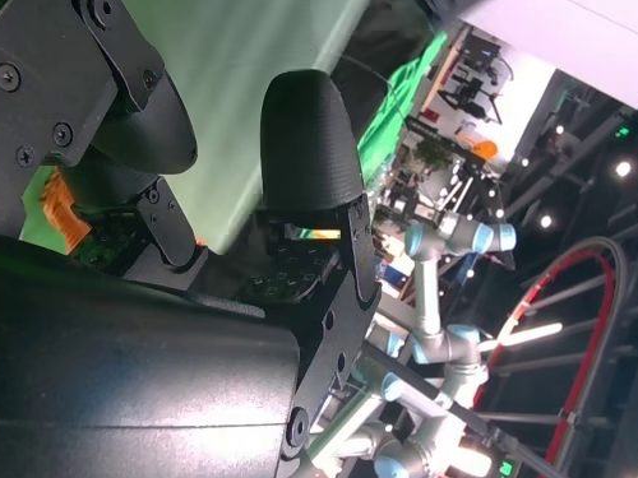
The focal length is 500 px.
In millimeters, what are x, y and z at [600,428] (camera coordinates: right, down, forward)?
(1861, 1257, 3323)

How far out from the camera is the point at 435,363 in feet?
5.796

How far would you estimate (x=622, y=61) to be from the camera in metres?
2.401

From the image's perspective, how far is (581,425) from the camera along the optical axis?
3338mm

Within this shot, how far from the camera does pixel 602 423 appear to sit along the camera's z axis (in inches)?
130.22

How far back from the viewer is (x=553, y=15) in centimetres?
238.8

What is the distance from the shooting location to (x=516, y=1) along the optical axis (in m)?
2.423

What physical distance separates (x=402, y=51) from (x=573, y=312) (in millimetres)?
4102

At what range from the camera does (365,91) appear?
104.1 centimetres

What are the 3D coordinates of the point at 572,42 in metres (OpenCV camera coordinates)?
(1.281, -0.995, 2.442)

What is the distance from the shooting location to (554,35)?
2.456 metres

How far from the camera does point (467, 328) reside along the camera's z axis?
172.9 centimetres

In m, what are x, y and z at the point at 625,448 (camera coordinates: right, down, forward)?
(1.780, 1.214, 2.919)
